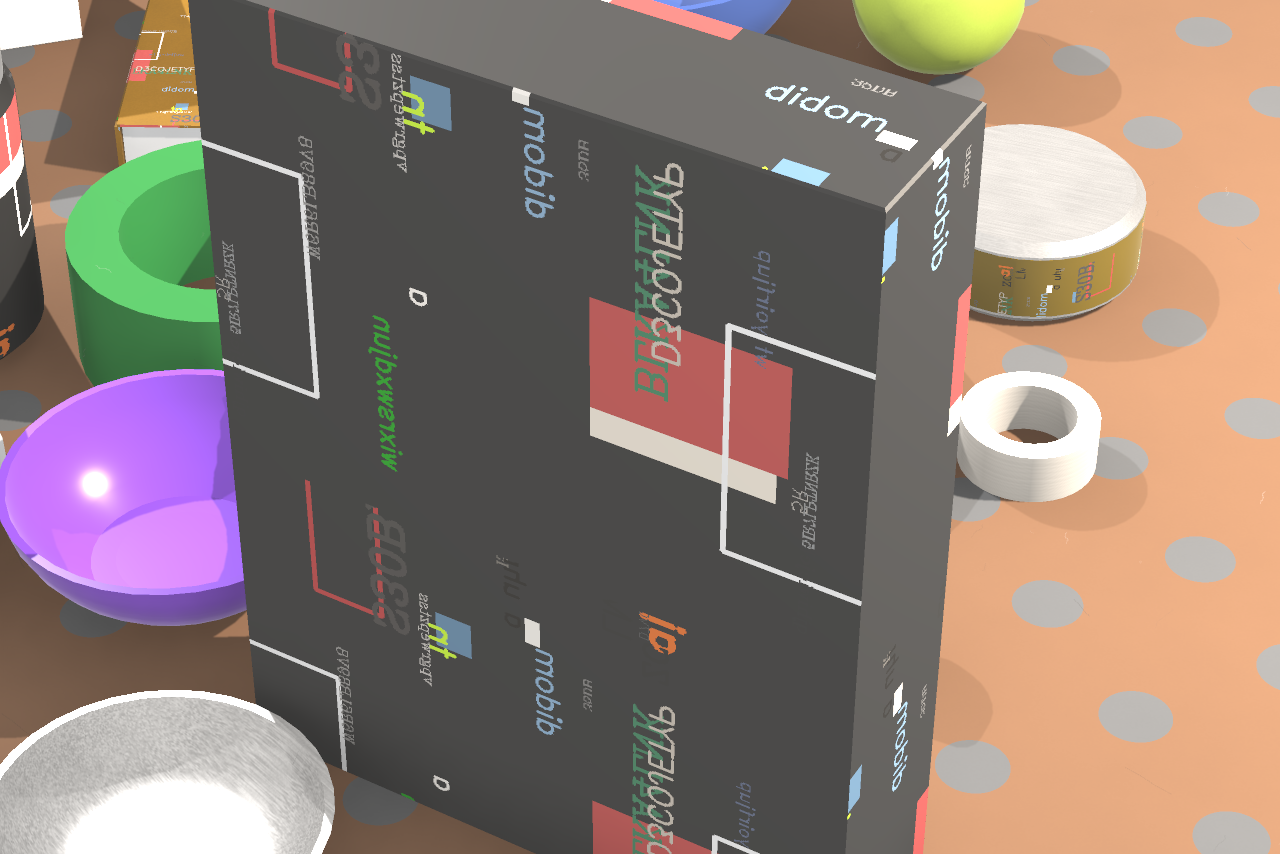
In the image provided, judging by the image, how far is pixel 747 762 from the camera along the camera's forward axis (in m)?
0.885

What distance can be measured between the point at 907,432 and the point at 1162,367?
0.353 m

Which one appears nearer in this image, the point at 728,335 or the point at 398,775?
the point at 728,335

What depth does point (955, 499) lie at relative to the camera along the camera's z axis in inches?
42.88

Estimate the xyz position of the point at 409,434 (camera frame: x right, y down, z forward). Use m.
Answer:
(-0.063, 0.002, 0.883)

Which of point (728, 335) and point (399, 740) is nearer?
point (728, 335)

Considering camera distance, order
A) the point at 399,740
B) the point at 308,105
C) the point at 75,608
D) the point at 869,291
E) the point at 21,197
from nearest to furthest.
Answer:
the point at 869,291 → the point at 308,105 → the point at 399,740 → the point at 75,608 → the point at 21,197

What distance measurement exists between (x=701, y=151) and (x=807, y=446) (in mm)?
84

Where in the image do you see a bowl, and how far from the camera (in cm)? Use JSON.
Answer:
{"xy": [132, 499], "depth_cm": 107.8}

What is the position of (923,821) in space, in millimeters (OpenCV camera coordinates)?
(83, 116, 942)

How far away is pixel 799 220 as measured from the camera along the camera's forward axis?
2.514 feet

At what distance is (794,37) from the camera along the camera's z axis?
132.0 cm

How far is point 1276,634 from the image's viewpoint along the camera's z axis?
1.037 m

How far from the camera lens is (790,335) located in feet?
2.587

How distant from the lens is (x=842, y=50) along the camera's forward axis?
131.3 cm

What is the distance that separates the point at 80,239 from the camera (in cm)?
112.3

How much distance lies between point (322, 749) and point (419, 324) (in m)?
0.185

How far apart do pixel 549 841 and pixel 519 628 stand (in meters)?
0.081
